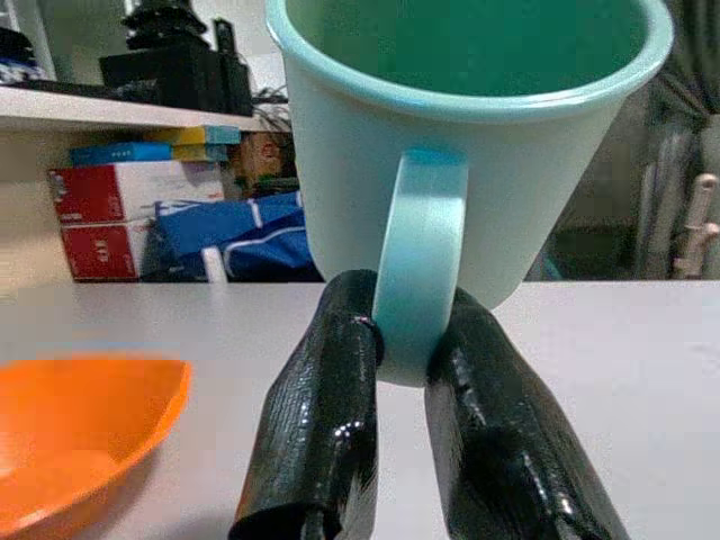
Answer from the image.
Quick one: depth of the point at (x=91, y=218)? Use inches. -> 33.2 in.
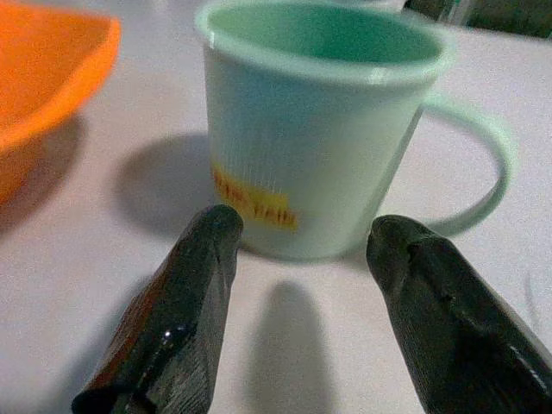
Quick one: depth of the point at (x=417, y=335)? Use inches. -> 2.8 in.
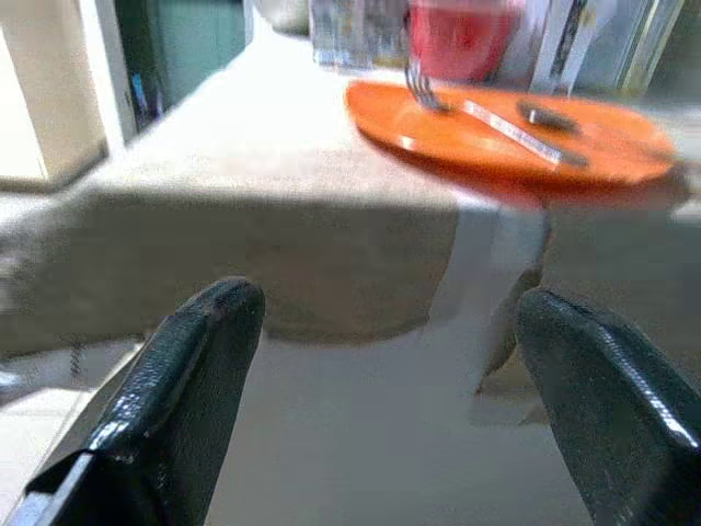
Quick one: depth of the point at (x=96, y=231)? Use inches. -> 8.3 in.
